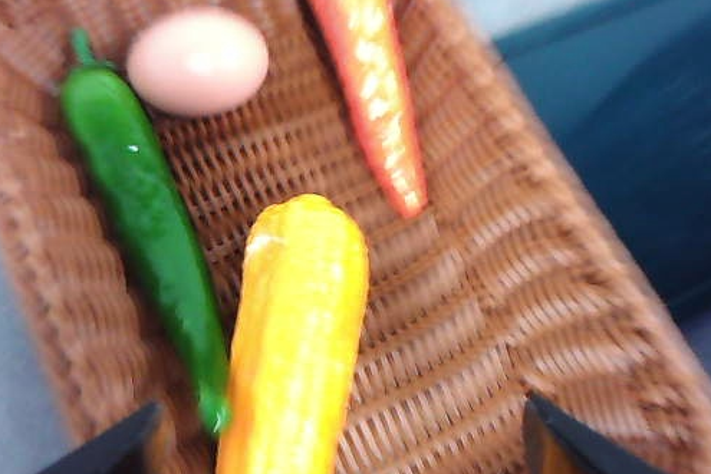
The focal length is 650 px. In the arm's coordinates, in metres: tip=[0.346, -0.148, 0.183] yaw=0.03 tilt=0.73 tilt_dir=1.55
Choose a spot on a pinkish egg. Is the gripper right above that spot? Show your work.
Pinkish egg: at (197, 61)
Spot straight below the gripper: (337, 463)
Offset right in the image ≈ -0.057 m
Offset up in the image ≈ 0.158 m
Image right, in the arm's axes = (cos(yaw), sin(yaw)) = (cos(0.03), sin(0.03)) = (1.000, 0.030)
Image up, in the arm's axes = (-sin(yaw), cos(yaw)) = (-0.030, 1.000)
Move = offset right × image right + offset up × image up = -0.057 × (1.000, 0.030) + 0.158 × (-0.030, 1.000) = (-0.062, 0.156) m
New position = tip + move = (0.346, -0.148) + (-0.062, 0.156) = (0.284, 0.008) m
Length of the move = √((-0.062)² + 0.156²) = 0.168 m
Lined up (within 0.02 m)? 0.168 ≥ 0.02, so no
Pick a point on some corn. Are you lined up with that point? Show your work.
Corn: at (292, 384)
Spot straight below the gripper: (337, 463)
Offset right in the image ≈ -0.015 m
Offset up in the image ≈ 0.024 m
Image right, in the arm's axes = (cos(yaw), sin(yaw)) = (cos(0.03), sin(0.03)) = (1.000, 0.030)
Image up, in the arm's axes = (-sin(yaw), cos(yaw)) = (-0.030, 1.000)
Move = offset right × image right + offset up × image up = -0.015 × (1.000, 0.030) + 0.024 × (-0.030, 1.000) = (-0.016, 0.024) m
New position = tip + move = (0.346, -0.148) + (-0.016, 0.024) = (0.330, -0.124) m
Length of the move = √((-0.016)² + 0.024²) = 0.029 m
Lined up (within 0.02 m)? 0.029 ≥ 0.02, so no
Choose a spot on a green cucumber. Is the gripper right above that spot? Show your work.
Green cucumber: at (148, 216)
Spot straight below the gripper: (337, 463)
Offset right in the image ≈ -0.074 m
Offset up in the image ≈ 0.093 m
Image right, in the arm's axes = (cos(yaw), sin(yaw)) = (cos(0.03), sin(0.03)) = (1.000, 0.030)
Image up, in the arm's axes = (-sin(yaw), cos(yaw)) = (-0.030, 1.000)
Move = offset right × image right + offset up × image up = -0.074 × (1.000, 0.030) + 0.093 × (-0.030, 1.000) = (-0.077, 0.091) m
New position = tip + move = (0.346, -0.148) + (-0.077, 0.091) = (0.269, -0.057) m
Length of the move = √((-0.077)² + 0.091²) = 0.119 m
Lined up (within 0.02 m)? 0.119 ≥ 0.02, so no
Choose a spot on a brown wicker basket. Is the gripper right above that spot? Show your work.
Brown wicker basket: at (566, 289)
Spot straight below the gripper: (337, 463)
Offset right in the image ≈ 0.089 m
Offset up in the image ≈ 0.064 m
Image right, in the arm's axes = (cos(yaw), sin(yaw)) = (cos(0.03), sin(0.03)) = (1.000, 0.030)
Image up, in the arm's axes = (-sin(yaw), cos(yaw)) = (-0.030, 1.000)
Move = offset right × image right + offset up × image up = 0.089 × (1.000, 0.030) + 0.064 × (-0.030, 1.000) = (0.087, 0.067) m
New position = tip + move = (0.346, -0.148) + (0.087, 0.067) = (0.433, -0.081) m
Length of the move = √(0.087² + 0.067²) = 0.110 m
Lined up (within 0.02 m)? 0.110 ≥ 0.02, so no
